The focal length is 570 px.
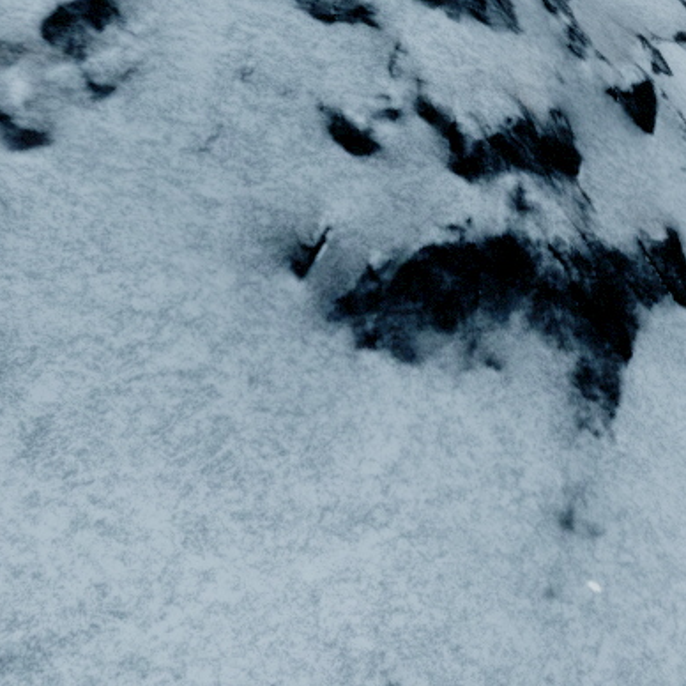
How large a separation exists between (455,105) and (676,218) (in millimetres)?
1975

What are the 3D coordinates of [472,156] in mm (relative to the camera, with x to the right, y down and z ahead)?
(644, -946, 2780)

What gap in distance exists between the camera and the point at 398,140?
258 cm

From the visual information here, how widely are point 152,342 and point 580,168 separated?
110 inches

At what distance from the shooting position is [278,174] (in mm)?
2229

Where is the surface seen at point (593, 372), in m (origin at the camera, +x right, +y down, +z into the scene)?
(1.21, 0.12, 2.93)

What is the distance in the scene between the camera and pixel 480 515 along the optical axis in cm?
229

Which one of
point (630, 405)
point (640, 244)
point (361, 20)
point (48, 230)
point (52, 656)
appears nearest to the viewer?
point (52, 656)

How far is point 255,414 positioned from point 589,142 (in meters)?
2.91

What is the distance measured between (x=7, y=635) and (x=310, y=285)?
4.51 feet

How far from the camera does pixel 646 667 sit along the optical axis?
248 centimetres

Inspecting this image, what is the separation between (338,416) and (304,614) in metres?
0.62

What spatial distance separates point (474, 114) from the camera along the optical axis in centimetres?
290

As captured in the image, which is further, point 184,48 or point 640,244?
point 640,244

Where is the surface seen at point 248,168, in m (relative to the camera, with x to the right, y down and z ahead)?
(-0.38, -0.70, 2.17)

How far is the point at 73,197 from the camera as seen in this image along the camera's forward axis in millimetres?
1799

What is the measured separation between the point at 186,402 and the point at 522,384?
4.96ft

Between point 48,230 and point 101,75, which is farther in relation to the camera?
point 101,75

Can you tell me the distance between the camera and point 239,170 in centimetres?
215

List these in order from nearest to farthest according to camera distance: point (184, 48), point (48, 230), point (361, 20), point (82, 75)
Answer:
point (48, 230) < point (82, 75) < point (184, 48) < point (361, 20)

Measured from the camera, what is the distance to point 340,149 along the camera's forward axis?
241 cm

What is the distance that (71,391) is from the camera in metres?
1.66

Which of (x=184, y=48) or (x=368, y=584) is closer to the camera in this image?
(x=368, y=584)
